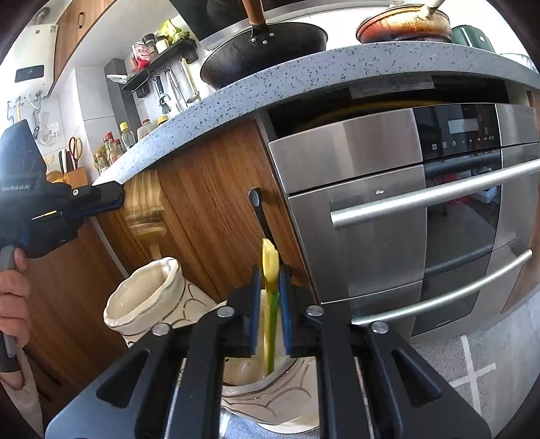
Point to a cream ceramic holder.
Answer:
(270,402)

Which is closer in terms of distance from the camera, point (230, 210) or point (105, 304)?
point (230, 210)

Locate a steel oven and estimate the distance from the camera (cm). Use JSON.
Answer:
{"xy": [422, 203], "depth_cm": 19.6}

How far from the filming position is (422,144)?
8.01 inches

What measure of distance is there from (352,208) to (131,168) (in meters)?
0.332

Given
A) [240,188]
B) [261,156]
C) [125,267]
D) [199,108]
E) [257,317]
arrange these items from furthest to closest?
[125,267] → [240,188] → [261,156] → [199,108] → [257,317]

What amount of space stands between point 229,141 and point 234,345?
0.250 meters

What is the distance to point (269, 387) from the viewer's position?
7.9cm

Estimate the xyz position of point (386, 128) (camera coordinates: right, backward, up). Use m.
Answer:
(0.148, -0.209, 0.116)

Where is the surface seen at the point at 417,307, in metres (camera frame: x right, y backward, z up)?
(0.264, -0.271, -0.151)

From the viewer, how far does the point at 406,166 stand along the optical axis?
8.84 inches

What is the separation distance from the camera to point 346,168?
0.244 meters

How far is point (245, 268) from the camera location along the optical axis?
0.350m

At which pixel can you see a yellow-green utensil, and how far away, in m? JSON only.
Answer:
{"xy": [270, 304], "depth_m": 0.111}

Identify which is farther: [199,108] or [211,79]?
[211,79]

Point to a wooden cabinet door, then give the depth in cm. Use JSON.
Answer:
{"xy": [209, 216], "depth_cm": 31.8}

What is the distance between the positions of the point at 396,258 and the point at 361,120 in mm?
215

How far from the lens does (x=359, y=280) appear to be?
1.039 feet

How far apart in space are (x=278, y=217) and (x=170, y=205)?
18.4 centimetres

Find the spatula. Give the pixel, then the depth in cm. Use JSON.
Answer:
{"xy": [145, 209], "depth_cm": 33.4}

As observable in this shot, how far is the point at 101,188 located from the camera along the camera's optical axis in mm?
121

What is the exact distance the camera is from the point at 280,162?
25.9cm
